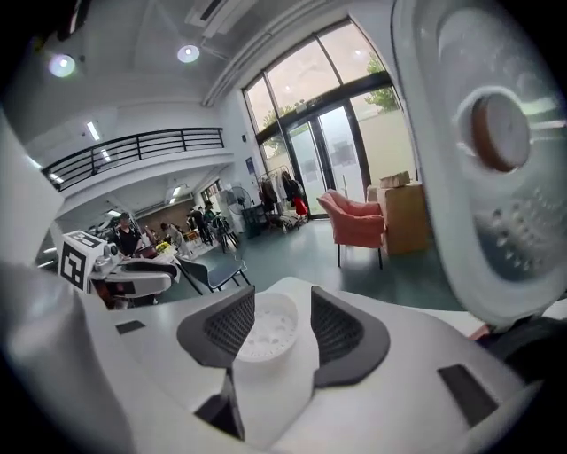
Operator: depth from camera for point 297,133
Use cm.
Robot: About 291.1 centimeters.
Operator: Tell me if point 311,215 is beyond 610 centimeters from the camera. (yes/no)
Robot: No
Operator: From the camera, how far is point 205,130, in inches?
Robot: Close to 142.7 inches.
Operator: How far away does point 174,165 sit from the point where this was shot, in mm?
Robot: The camera is 2886 millimeters from point 174,165.
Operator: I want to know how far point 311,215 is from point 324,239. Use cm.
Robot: I'd say 129.7 centimeters.
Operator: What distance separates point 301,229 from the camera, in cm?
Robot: It's about 317.0 centimeters away.
